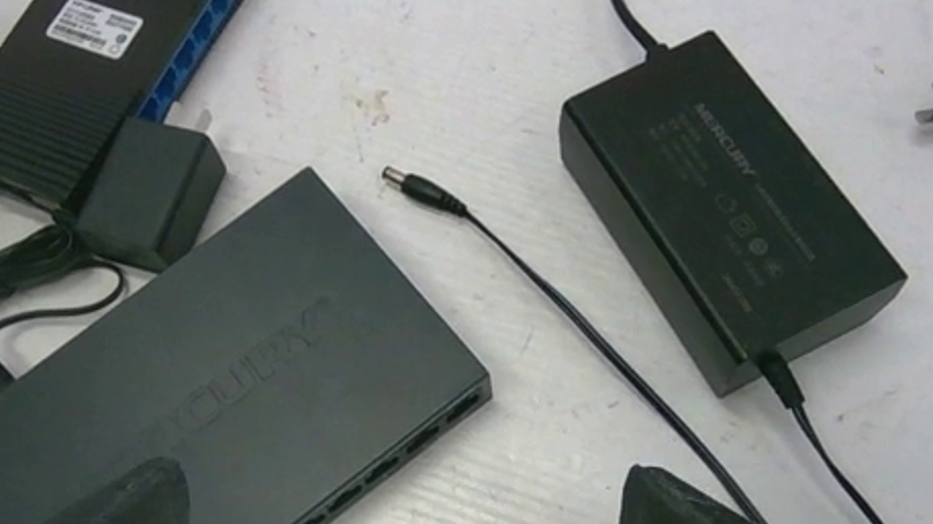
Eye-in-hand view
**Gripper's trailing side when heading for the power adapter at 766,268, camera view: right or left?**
Left

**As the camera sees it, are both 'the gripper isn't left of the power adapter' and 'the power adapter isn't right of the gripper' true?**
No

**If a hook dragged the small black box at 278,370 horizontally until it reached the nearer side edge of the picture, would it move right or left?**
Left

